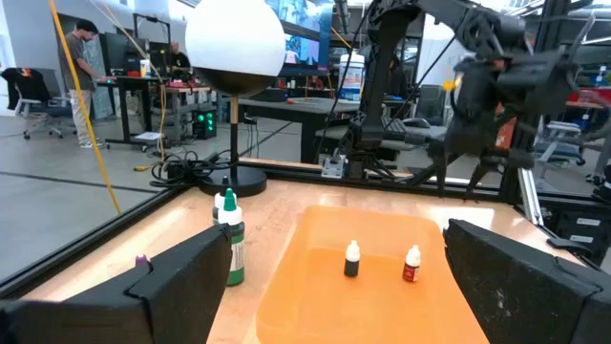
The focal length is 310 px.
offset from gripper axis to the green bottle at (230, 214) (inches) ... left 4 / down 4
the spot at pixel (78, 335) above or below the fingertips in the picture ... below
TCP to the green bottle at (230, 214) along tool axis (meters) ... 0.22
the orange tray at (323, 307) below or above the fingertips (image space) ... below
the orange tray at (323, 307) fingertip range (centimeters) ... 28
